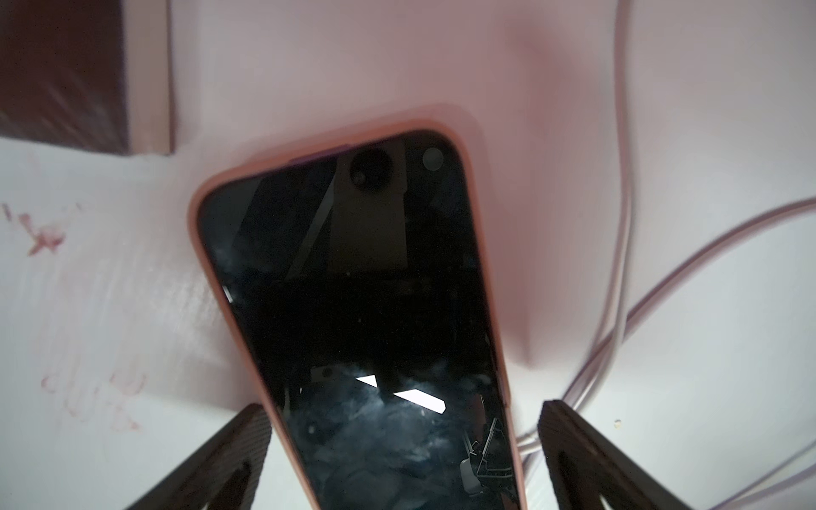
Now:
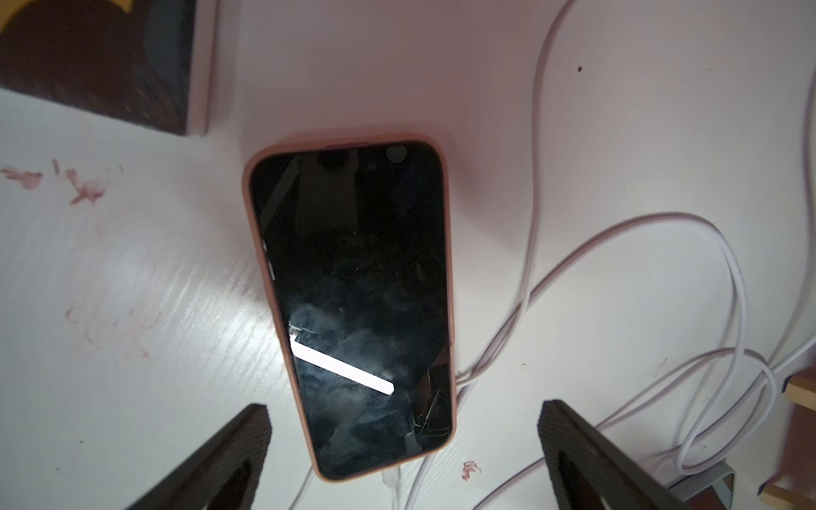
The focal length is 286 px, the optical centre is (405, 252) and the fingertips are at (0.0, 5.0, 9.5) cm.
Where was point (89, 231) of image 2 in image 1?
[53, 285]
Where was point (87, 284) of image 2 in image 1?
[60, 348]
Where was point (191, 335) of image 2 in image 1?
[184, 401]
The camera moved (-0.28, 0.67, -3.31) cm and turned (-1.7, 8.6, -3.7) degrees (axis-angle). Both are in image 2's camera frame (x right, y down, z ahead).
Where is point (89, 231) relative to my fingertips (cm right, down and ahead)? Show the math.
Same point in image 1: (53, 285)
Lens distortion: small
Without the rotation = (53, 285) rotated by (1.7, -8.6, 3.7) degrees = (-81, 254)
Disparity in x = -81 − 89 = -170 px
Pixels from centre = -81 − 405 = -486 px
Depth = (focal length × move right − pixels from centre × move ahead) / disparity = (286 × (-0.28) − (-486) × (-3.31)) / (-170) = (-80.08 − 1608.66) / (-170) = -1688.74 / (-170) = 9.9 cm
Right of the camera = (x − centre x) × depth / focal length = (89 − 405) × 9.9 / 286 = -10.9 cm
Down from the camera = (y − centre y) × depth / focal length = (231 − 252) × 9.9 / 286 = -0.7 cm
From the fingertips = (right, down, depth) − fingertips = (-10.9, -0.7, 9.9) − (0.0, 5.0, 9.5) = (-10.9, -5.7, 0.4) cm
Between the fingers? no
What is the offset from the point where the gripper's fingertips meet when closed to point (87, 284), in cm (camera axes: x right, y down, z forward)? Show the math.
Same point in image 1: (60, 348)
Lens distortion: small
Without the rotation = (60, 348) rotated by (1.7, -8.6, 3.7) degrees = (-72, 331)
Disparity in x = -72 − 87 = -159 px
Pixels from centre = -72 − 405 = -477 px
Depth = (focal length × move right − pixels from centre × move ahead) / disparity = (286 × (-0.28) − (-477) × (-3.31)) / (-159) = (-80.08 − 1578.87) / (-159) = -1658.95 / (-159) = 10.4 cm
Right of the camera = (x − centre x) × depth / focal length = (87 − 405) × 10.4 / 286 = -11.6 cm
Down from the camera = (y − centre y) × depth / focal length = (284 − 252) × 10.4 / 286 = 1.2 cm
From the fingertips = (right, down, depth) − fingertips = (-11.6, 1.2, 10.4) − (0.0, 5.0, 9.5) = (-11.6, -3.8, 0.9) cm
Between the fingers? no
